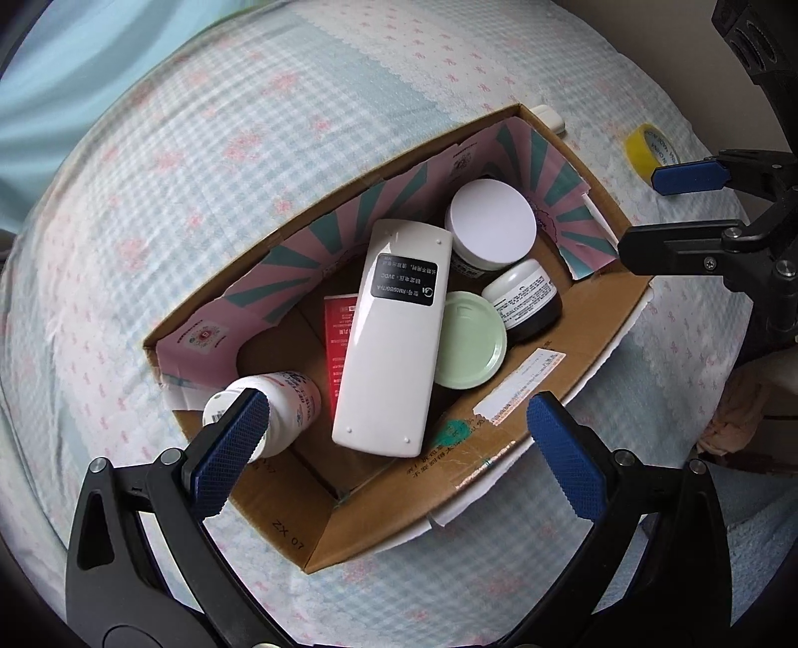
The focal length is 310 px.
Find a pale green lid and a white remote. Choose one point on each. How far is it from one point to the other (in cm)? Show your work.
Pale green lid: at (472, 347), depth ≈ 21.0 cm
White remote: at (392, 352), depth ≈ 18.5 cm
Offset in the image plane ≈ 5.6 cm
Depth offset = 21.0 - 18.5 = 2.5 cm
Straight-line distance = sqrt(offset in the image plane^2 + depth offset^2) = sqrt(5.6^2 + 2.5^2) = 6.1 cm
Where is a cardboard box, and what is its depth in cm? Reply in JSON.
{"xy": [322, 500], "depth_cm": 19.3}
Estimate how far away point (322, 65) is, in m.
0.29
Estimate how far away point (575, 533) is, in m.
0.21
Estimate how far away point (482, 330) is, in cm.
21.2
